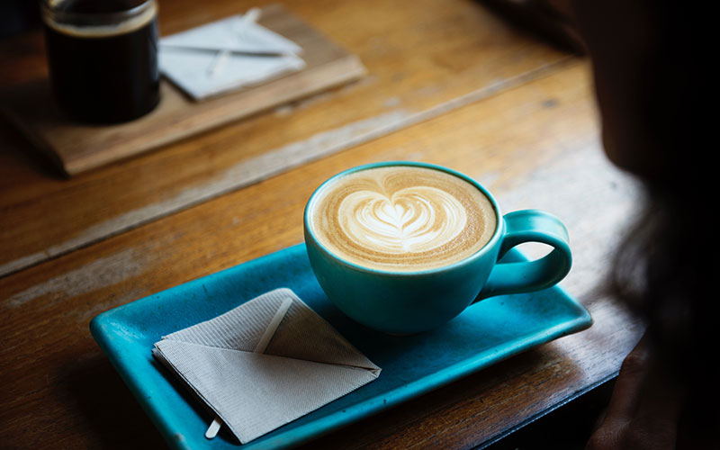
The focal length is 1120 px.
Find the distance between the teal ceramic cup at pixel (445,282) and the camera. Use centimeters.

51.7

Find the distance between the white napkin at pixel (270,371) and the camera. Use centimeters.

52.8

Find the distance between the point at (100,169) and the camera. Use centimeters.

71.4

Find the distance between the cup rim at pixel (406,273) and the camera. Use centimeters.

51.0

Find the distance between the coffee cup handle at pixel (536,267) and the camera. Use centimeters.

55.8

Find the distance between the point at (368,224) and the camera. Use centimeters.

55.1

